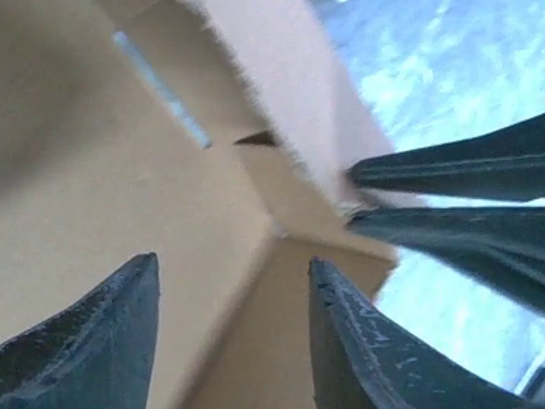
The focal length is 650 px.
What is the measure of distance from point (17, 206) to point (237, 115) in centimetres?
8.3

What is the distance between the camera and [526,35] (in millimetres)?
492

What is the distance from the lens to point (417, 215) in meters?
0.188

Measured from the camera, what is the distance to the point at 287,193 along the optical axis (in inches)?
10.34

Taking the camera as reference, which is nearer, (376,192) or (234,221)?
(376,192)

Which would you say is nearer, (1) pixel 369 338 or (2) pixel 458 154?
(1) pixel 369 338

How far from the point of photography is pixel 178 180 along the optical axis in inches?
9.73

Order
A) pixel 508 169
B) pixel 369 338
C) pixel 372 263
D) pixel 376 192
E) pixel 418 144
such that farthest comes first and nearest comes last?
pixel 418 144
pixel 372 263
pixel 376 192
pixel 508 169
pixel 369 338

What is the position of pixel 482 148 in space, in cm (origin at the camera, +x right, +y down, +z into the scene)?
(5.8, -1.6, 18.1)

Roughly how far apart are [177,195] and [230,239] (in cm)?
3.5

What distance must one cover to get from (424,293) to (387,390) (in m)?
0.337

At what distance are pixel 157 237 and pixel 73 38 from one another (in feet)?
0.253

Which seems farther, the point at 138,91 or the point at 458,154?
the point at 138,91

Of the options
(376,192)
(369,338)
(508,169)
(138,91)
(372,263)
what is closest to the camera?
(369,338)

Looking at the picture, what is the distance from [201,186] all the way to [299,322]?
0.066m

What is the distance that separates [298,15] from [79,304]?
114 mm

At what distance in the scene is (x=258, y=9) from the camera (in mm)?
174

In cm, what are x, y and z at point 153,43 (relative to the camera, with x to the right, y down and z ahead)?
(-4.1, -5.5, 22.1)

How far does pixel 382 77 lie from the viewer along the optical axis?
13.80 inches

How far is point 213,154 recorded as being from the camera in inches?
10.21

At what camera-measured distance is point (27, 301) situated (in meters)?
0.204

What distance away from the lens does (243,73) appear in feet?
0.556

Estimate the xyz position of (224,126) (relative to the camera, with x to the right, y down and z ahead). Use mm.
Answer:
(-18, -30, 247)
